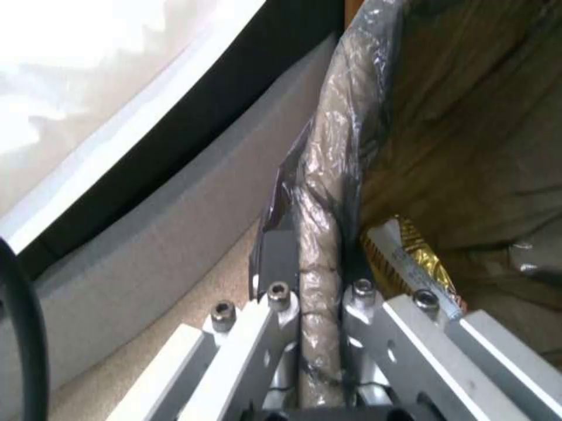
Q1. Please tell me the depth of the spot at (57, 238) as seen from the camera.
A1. 15.0in

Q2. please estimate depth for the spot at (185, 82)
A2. 13.7in

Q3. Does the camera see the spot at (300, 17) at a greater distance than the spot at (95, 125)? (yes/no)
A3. Yes

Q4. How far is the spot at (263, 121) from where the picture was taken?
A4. 21.9in

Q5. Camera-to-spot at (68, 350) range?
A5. 17.6in

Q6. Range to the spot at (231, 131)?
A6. 20.2in

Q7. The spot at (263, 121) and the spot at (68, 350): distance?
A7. 17.0in

